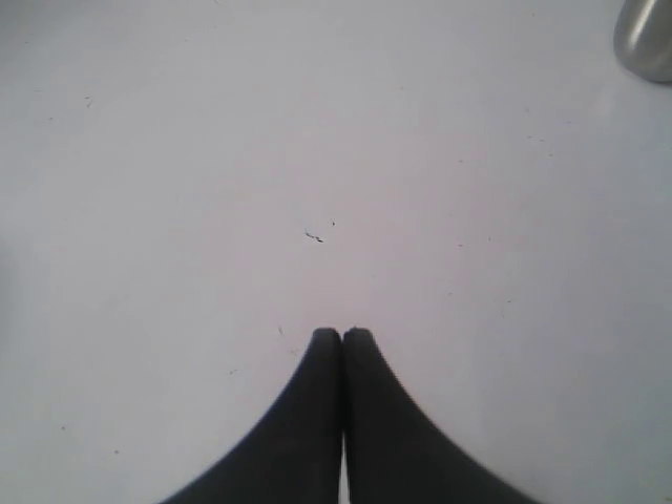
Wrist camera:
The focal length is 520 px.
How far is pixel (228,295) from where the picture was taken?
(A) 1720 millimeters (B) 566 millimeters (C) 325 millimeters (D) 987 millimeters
(C)

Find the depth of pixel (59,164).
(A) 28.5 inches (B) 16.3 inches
(B)

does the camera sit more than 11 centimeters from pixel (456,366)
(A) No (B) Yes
(B)

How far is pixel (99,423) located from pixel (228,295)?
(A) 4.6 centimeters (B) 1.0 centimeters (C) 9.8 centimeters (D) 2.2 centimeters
(C)

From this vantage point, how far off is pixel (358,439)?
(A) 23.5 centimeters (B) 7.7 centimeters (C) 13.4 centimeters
(B)

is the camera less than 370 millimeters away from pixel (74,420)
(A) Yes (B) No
(A)

